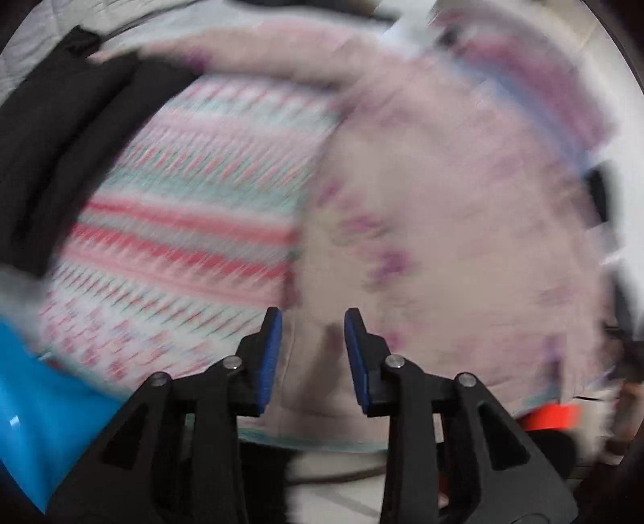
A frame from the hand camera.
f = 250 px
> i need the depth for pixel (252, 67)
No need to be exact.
About 0.26 m.
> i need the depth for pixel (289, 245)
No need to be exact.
About 0.18 m.
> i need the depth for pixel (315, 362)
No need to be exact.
About 0.14 m.
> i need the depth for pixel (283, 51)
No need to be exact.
About 0.25 m.
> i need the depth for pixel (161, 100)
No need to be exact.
About 0.21 m.
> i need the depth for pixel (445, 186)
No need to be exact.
About 0.20 m.
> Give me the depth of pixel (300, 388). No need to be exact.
About 0.14 m.
